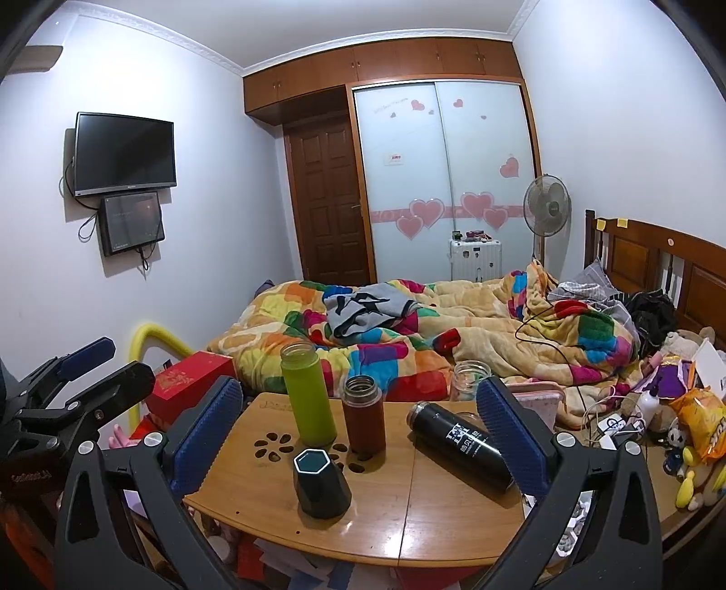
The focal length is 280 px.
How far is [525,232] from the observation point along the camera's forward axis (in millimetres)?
1992

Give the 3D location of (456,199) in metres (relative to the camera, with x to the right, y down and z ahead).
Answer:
(0.802, -0.814, 2.060)

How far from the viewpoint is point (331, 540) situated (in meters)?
0.252

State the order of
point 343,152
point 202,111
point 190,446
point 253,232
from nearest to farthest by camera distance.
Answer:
point 190,446
point 202,111
point 253,232
point 343,152

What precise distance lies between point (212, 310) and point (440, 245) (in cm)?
183.9

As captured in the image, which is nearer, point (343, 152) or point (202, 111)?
point (202, 111)

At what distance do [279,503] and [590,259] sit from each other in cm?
184.0

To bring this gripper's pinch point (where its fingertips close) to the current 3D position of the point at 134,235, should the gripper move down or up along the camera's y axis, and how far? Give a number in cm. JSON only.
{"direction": "up", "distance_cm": 36.8}

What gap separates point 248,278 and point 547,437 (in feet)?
7.961

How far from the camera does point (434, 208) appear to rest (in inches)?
83.95

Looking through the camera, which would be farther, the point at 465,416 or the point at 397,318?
the point at 397,318

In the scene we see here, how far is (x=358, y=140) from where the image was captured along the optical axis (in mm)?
2015

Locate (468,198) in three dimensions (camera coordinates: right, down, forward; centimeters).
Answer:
(90.1, -82.9, 203.0)

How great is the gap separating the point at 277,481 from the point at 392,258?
2144mm

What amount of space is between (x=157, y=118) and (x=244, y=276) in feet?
4.768

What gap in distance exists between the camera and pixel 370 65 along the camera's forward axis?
5.684 ft

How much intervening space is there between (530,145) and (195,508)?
8.971 feet

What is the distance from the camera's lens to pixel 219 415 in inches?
3.59

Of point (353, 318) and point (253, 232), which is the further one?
point (253, 232)

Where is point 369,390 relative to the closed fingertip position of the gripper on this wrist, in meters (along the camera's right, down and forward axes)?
(0.015, 0.087, 0.243)

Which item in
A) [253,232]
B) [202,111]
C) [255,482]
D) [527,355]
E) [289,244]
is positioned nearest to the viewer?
[255,482]

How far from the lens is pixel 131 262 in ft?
3.647

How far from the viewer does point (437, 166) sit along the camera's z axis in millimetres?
2005

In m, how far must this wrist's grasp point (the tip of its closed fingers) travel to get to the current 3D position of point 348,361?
0.638

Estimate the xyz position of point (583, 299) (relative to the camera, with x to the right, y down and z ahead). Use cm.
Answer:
(72.6, -0.4, 68.3)

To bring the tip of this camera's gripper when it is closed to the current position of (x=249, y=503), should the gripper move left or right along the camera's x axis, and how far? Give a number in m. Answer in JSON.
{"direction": "left", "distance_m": 0.157}

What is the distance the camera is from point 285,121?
8.317ft
